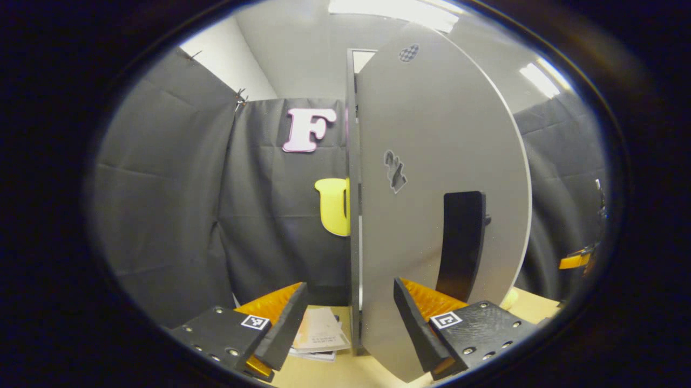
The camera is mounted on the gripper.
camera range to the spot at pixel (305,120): 100.8 centimeters
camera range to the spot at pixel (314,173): 98.1 centimeters
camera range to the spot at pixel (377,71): 28.3 centimeters
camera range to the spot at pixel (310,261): 89.4 centimeters
